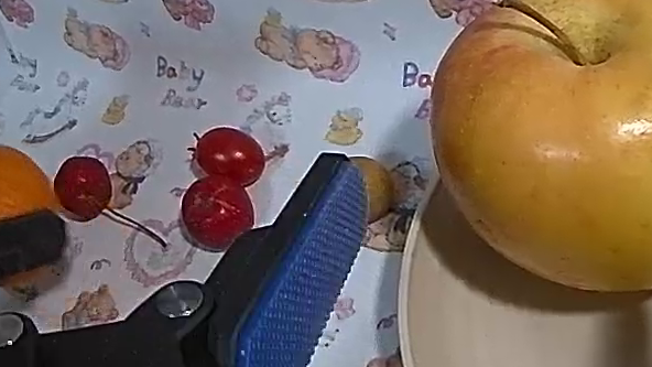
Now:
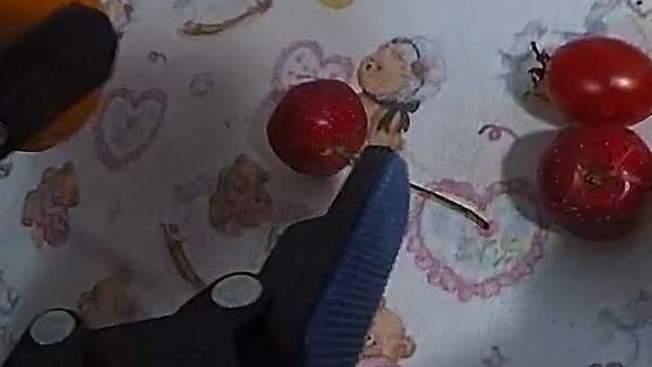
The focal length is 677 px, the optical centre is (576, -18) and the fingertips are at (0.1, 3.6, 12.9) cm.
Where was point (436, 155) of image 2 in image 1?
[147, 206]
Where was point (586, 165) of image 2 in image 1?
[207, 205]
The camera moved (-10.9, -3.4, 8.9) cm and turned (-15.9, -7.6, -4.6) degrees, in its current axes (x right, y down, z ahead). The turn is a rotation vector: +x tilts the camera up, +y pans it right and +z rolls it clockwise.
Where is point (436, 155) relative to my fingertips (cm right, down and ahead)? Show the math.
Same point in image 1: (147, 206)
Lens distortion: too large to triangulate
Depth by eye ≈ 17.0 cm
Right of the camera ≈ -3.7 cm
Down from the camera ≈ 4.5 cm
Offset = (right, down, depth) − fingertips = (-3.7, 4.5, 17.0) − (0.1, 3.6, 12.9) = (-3.8, 0.9, 4.1) cm
If I closed now, would that point be between the fingertips? no
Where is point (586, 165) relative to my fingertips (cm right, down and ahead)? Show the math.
Same point in image 1: (207, 205)
Lens distortion: too large to triangulate
Depth by eye ≈ 14.3 cm
Right of the camera = (x − centre x) × depth / focal length = (586 − 576) × 14.3 / 677 = 0.2 cm
Down from the camera = (y − centre y) × depth / focal length = (165 − (-18)) × 14.3 / 677 = 3.9 cm
Offset = (right, down, depth) − fingertips = (0.2, 3.9, 14.3) − (0.1, 3.6, 12.9) = (0.1, 0.3, 1.4) cm
If I closed now, would that point be between the fingertips? maybe
